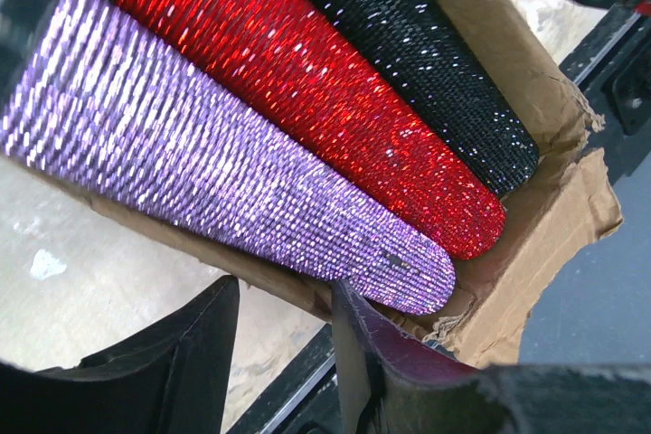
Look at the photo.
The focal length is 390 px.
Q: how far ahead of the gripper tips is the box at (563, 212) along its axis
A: Roughly 4.7 centimeters
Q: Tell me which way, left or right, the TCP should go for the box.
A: Right
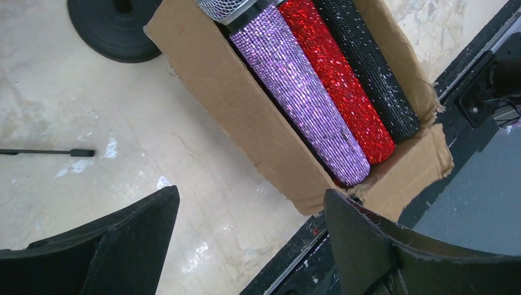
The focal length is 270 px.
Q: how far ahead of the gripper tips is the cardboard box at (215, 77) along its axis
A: Roughly 11.3 centimeters
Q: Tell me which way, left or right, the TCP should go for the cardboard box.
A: Left
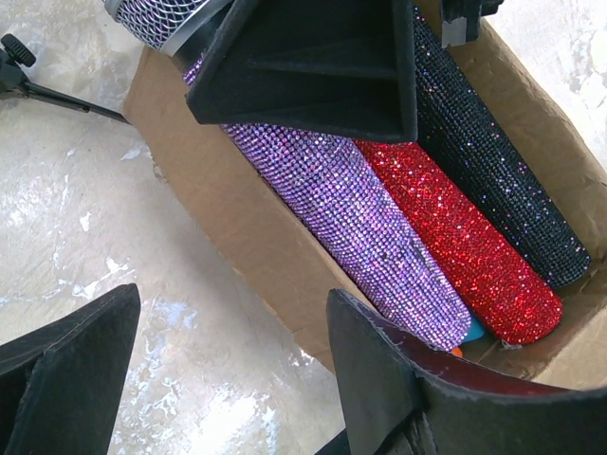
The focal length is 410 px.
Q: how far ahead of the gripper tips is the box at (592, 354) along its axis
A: Roughly 1.0 centimeters
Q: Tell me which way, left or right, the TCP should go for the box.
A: Right
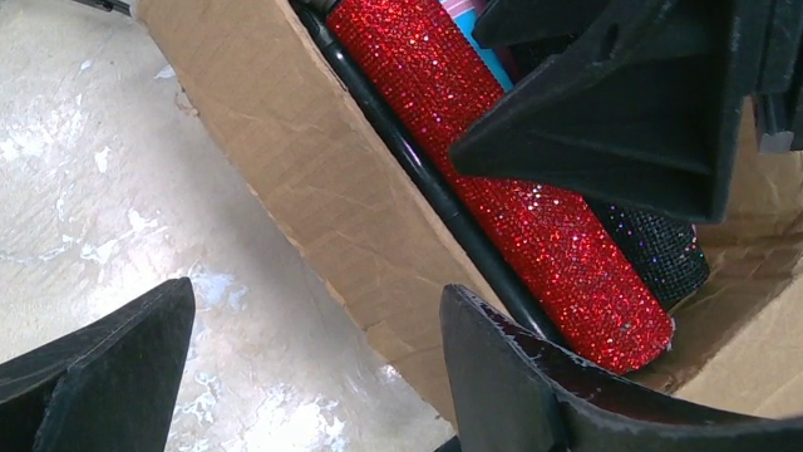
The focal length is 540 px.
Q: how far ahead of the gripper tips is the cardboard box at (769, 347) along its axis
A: Roughly 1.8 centimeters
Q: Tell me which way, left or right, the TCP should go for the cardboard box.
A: Right
